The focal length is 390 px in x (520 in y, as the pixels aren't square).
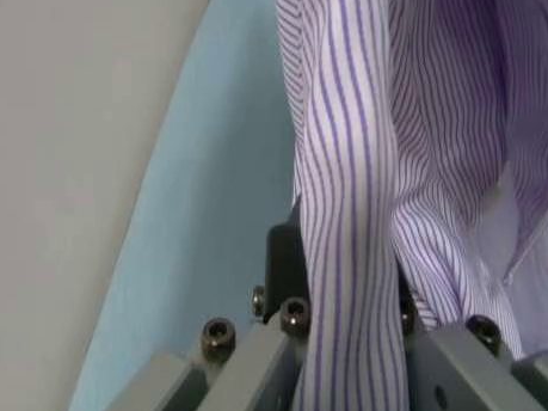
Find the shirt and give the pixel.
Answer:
(344, 231)

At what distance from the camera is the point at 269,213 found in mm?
619

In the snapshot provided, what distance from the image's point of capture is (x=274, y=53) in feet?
2.09

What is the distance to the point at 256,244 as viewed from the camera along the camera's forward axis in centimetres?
59.5

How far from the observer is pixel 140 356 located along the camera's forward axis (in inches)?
18.29

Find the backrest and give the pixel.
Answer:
(177,231)
